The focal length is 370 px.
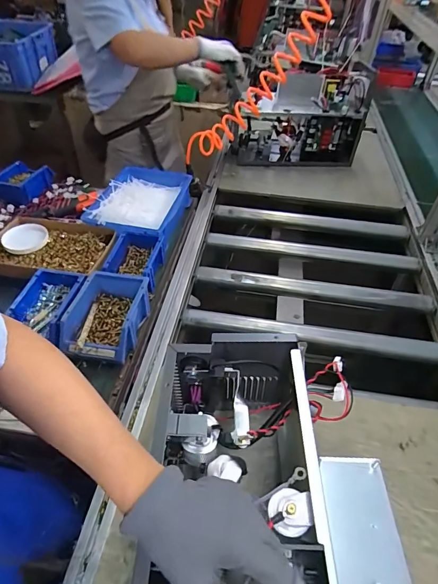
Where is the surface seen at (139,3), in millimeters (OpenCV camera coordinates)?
(-245, -890, 1140)

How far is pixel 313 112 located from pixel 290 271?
547 mm

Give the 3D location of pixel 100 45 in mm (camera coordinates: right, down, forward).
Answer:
(-341, -710, 1064)

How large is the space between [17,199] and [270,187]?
0.77 metres

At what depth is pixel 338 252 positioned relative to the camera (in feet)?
3.34

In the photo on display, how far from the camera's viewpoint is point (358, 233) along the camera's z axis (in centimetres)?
112.4

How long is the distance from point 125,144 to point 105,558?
120.8cm

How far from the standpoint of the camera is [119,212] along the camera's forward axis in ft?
3.04

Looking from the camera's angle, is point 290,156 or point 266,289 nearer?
point 266,289

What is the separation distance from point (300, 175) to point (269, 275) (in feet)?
1.71

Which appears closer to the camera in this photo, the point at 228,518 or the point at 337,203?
the point at 228,518

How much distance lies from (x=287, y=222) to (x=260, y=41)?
106.3 centimetres

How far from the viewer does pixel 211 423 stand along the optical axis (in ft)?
1.57

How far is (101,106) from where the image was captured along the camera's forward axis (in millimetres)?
1261

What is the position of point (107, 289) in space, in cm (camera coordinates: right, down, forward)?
(-23.4, -0.5, 77.3)

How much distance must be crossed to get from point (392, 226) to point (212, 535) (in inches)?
41.66

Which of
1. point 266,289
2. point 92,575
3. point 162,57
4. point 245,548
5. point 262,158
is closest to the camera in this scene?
point 245,548

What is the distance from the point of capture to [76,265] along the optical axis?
2.710ft

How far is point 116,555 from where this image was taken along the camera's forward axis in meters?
0.50

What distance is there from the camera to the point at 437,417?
0.66 m

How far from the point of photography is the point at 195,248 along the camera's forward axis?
3.297 feet

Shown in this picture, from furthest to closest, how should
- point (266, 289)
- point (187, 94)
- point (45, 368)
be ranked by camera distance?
point (187, 94) > point (266, 289) > point (45, 368)
